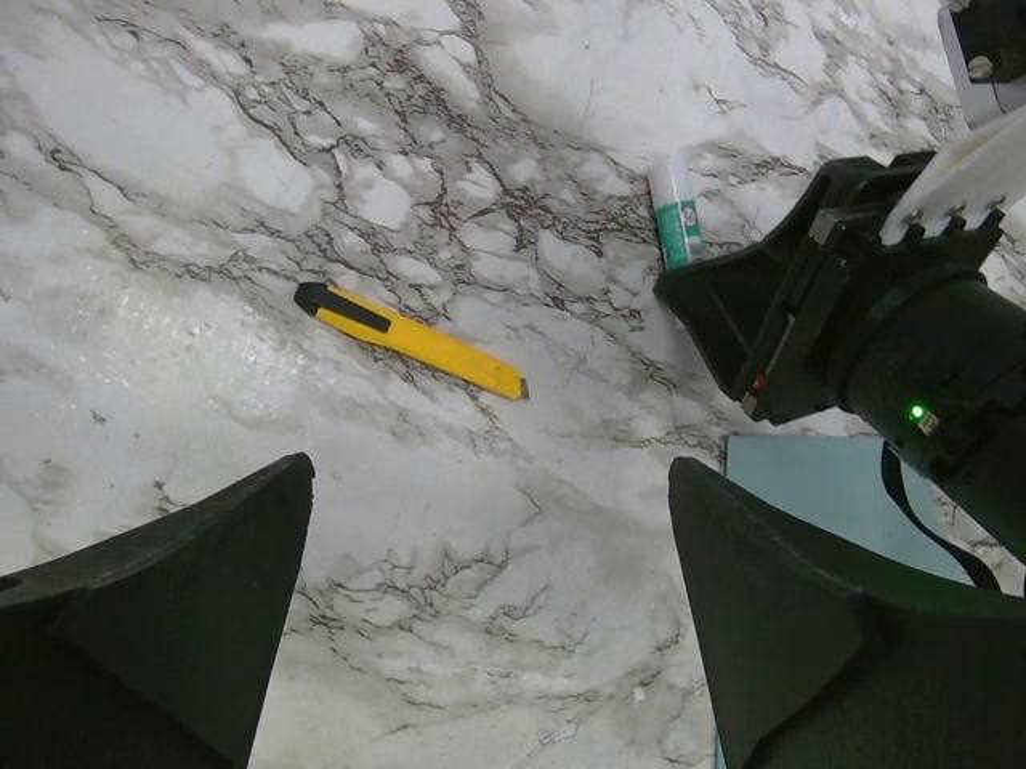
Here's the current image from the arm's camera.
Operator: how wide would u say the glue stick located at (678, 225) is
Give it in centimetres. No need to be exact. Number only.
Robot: 2
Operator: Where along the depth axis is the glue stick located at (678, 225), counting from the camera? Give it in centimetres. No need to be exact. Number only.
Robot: 30
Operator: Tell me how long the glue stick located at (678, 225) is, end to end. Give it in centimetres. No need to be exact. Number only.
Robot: 6
